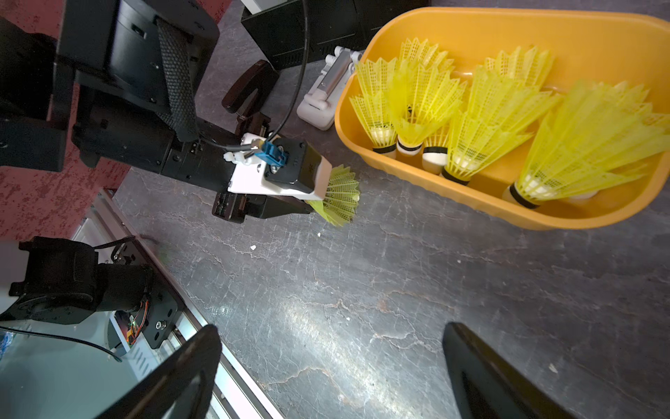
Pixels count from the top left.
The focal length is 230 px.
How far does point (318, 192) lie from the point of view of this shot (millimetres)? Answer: about 181 millimetres
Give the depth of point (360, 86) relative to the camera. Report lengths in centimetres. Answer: about 24.6 centimetres
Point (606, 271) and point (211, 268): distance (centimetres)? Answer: about 43.1 centimetres
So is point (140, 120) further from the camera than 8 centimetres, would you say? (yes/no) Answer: yes
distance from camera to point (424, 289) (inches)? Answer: about 9.2 inches
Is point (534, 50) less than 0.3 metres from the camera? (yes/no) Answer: yes
